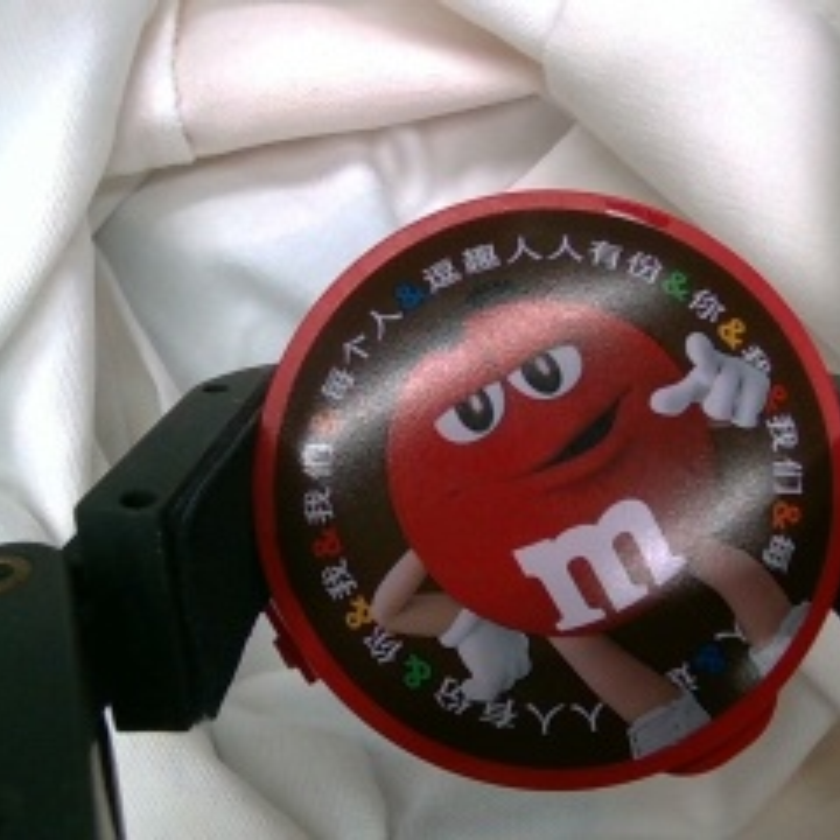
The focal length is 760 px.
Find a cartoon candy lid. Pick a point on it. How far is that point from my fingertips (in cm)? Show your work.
Where the fingertips would meet: at (559, 463), depth ≈ 11.2 cm
Cartoon candy lid: at (554, 474), depth ≈ 8.0 cm
Forward = object depth - fingertip depth = 8.0 - 11.2 = -3.2 cm
Right of the fingertips ≈ -0.4 cm
Down from the fingertips ≈ -0.1 cm
Distance = sqrt(forward^2 + right^2 + down^2) = sqrt((-3.2)^2 + (-0.4)^2 + (-0.1)^2) = 3.2 cm
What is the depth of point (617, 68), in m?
0.158
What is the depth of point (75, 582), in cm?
6.9
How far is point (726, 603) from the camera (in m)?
0.079
